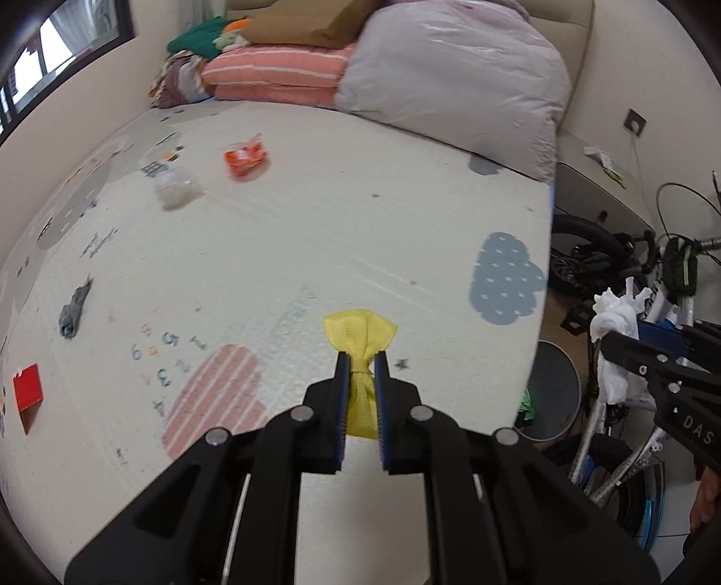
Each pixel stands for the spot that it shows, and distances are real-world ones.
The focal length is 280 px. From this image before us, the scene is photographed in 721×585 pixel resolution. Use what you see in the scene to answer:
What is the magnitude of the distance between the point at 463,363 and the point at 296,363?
0.569ft

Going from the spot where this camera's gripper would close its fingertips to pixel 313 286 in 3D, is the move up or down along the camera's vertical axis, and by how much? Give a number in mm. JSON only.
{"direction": "up", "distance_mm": 42}

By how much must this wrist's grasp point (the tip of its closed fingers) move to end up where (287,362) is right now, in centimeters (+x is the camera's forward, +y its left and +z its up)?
(14.1, 7.7, -3.7)

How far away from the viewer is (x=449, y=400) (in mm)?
251

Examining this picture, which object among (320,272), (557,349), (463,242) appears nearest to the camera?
(320,272)

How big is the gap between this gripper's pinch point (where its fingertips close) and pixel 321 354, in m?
0.15

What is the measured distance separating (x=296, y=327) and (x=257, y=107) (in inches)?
27.22

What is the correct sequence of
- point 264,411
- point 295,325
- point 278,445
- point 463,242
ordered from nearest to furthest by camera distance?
point 278,445 → point 264,411 → point 295,325 → point 463,242

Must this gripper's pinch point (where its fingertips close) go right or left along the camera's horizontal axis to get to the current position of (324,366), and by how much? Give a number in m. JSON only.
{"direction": "left", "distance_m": 0.038}

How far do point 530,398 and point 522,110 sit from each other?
72.8cm

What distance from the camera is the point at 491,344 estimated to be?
280 mm

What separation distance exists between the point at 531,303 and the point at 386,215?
0.763ft

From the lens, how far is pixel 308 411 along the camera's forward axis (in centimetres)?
7.6

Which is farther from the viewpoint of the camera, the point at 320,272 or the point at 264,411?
the point at 320,272

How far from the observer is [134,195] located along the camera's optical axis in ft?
1.38

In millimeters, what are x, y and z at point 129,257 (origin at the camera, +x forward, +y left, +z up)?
(342, 394, 59)

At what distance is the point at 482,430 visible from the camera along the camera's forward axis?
23.2 centimetres

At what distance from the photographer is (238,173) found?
429 mm

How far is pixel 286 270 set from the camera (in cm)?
33.1

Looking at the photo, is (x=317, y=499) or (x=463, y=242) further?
(x=463, y=242)

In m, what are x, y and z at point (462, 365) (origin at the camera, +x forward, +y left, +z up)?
(0.269, -0.105, -0.077)

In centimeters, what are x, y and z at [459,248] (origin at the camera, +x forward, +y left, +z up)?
(35.3, -13.1, 5.9)

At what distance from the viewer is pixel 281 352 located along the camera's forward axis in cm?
27.7

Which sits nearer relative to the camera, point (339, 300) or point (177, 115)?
point (339, 300)

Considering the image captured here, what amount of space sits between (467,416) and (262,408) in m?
0.20

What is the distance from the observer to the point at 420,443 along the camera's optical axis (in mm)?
68

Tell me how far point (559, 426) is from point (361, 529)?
504 mm
